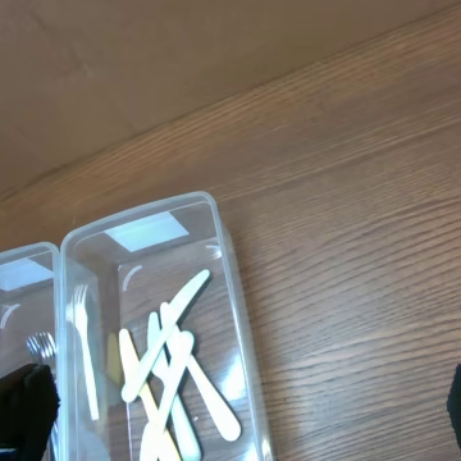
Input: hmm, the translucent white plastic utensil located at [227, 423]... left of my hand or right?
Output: left
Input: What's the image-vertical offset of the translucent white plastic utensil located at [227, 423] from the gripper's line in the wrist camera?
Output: down by 29.5 centimetres
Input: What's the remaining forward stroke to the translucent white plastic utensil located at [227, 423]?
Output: 23.9 centimetres
